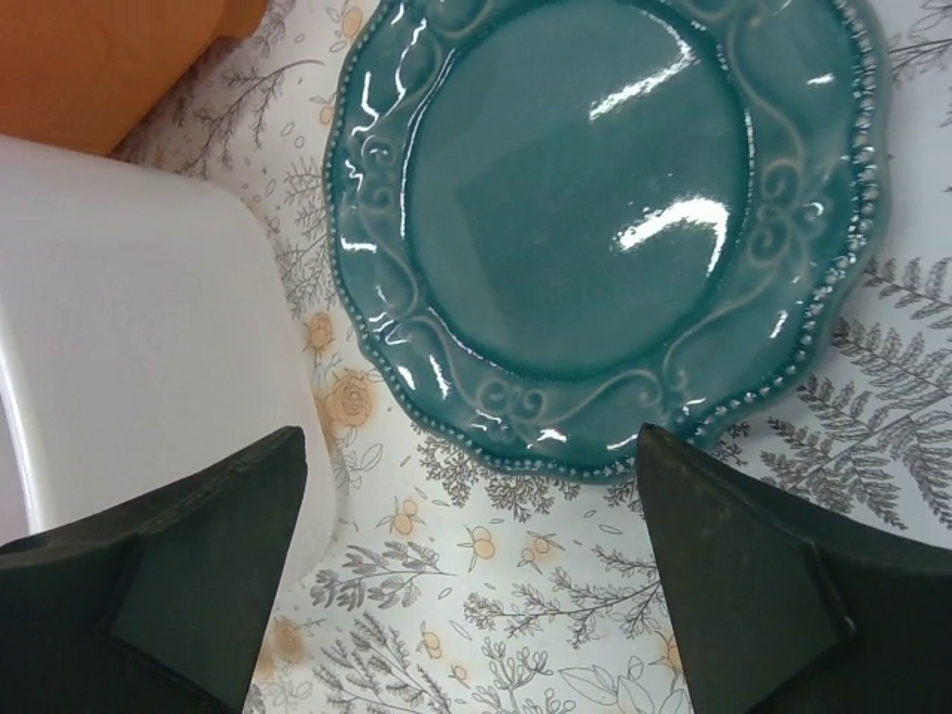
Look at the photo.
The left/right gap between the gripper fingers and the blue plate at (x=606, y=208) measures 1.8in right.
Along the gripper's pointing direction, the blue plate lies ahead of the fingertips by 3.6in.
